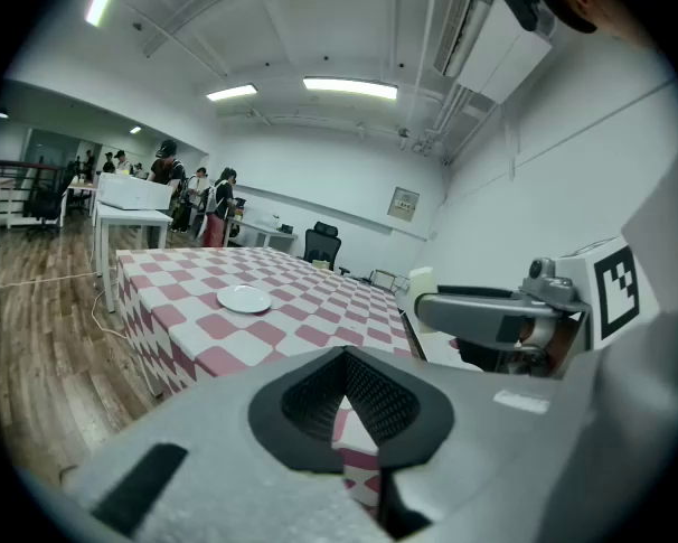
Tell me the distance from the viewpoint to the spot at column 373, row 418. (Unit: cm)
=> Approx. 8 centimetres
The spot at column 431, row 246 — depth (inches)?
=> Approx. 106 inches
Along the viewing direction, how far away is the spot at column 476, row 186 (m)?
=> Approx. 1.64 metres
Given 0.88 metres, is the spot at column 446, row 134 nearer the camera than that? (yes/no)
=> No
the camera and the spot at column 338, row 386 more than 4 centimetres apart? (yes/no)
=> Yes
